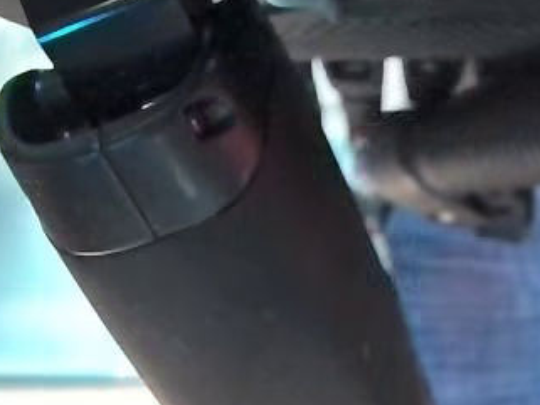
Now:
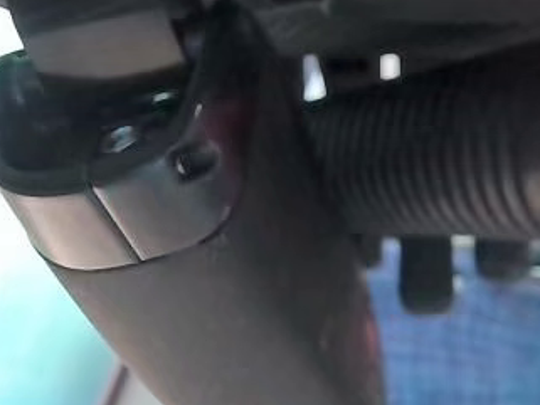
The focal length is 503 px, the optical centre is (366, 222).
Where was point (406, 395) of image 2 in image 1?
out of view
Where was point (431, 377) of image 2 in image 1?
out of view
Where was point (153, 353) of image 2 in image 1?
on the gripper
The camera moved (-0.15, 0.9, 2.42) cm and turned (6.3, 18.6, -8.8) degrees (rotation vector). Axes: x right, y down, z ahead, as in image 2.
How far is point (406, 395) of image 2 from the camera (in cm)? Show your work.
Same point in image 1: out of view, so can't triangulate
Depth by eye: about 24.2 cm
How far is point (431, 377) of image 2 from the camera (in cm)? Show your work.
Same point in image 1: out of view, so can't triangulate
Depth by eye: about 25.4 cm
